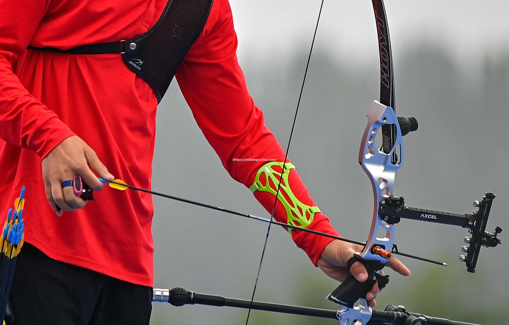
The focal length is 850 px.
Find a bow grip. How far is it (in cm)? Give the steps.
Pixel: (357, 287)
Opposite edges: (336, 302), (382, 263)
Span in the image = sqrt((382 - 336)**2 + (302 - 263)**2) = 60 px
Physical span ~ 12.3 cm
Distance = focal length * physical span / span in the image = 850 * 12.3 / 60 = 174.2 cm
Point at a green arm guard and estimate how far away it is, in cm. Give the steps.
Pixel: (284, 194)
Opposite edges: (261, 166), (309, 225)
Span in the image = sqrt((309 - 261)**2 + (225 - 166)**2) = 76 px
Physical span ~ 16.8 cm
Distance = focal length * physical span / span in the image = 850 * 16.8 / 76 = 187.9 cm
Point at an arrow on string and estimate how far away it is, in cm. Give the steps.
Pixel: (123, 188)
Opposite edges: (101, 180), (444, 264)
Span in the image = sqrt((444 - 101)**2 + (264 - 180)**2) = 353 px
Physical span ~ 63.1 cm
Distance = focal length * physical span / span in the image = 850 * 63.1 / 353 = 151.9 cm
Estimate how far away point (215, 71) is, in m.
1.924
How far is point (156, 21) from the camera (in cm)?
177.9
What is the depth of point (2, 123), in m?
1.475
